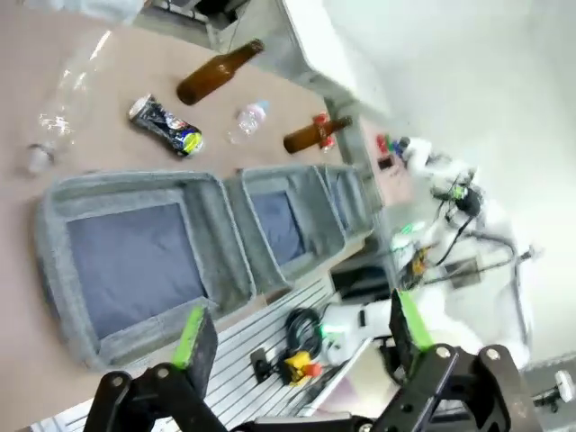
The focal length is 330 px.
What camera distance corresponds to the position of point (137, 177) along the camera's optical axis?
38.7 centimetres

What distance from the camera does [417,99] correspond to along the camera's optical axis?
3.180m

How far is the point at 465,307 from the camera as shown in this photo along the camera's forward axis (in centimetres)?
284.3

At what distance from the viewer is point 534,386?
2.464 m

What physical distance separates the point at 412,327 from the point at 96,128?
48.2 cm

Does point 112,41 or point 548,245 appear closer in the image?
point 112,41

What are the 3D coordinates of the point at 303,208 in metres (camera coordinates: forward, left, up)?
(0.814, -0.039, 0.031)

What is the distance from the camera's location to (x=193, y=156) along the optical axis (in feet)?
1.789

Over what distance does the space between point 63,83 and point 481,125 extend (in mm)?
3502

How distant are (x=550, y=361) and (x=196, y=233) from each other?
4.064m

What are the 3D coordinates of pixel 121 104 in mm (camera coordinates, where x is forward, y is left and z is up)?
(459, 270, 188)

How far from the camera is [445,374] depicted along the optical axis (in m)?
0.079

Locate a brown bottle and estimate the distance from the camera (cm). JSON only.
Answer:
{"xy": [301, 139], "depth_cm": 84.8}

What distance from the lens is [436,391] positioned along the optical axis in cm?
7.3

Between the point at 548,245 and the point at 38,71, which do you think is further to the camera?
the point at 548,245

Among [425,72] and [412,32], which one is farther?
[425,72]

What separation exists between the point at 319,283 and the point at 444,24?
8.427 ft

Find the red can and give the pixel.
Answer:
[320, 118]

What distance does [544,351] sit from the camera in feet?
8.750
